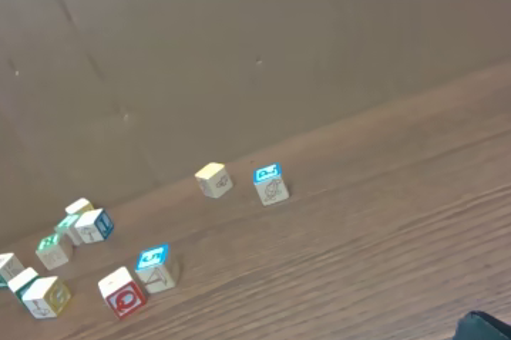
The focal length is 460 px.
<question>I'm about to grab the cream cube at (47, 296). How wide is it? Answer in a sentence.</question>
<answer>It's about 1.7 inches across.</answer>
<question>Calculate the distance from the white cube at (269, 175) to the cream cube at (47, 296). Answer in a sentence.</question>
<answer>They're about 10.1 inches apart.</answer>
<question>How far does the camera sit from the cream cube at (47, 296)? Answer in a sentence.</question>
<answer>It's about 18.2 inches away.</answer>
